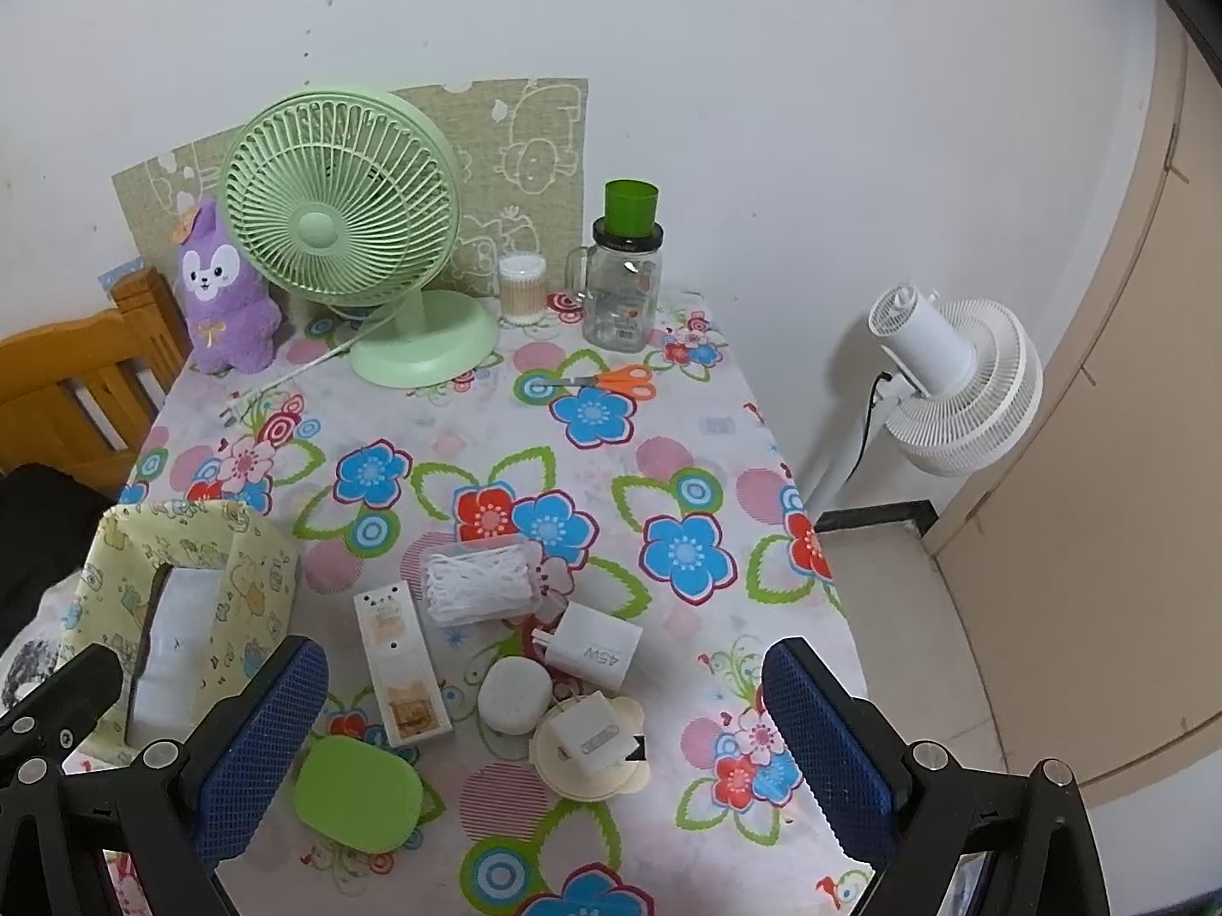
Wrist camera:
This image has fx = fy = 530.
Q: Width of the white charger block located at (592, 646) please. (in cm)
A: 6 cm
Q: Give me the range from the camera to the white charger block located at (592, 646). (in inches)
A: 14 in
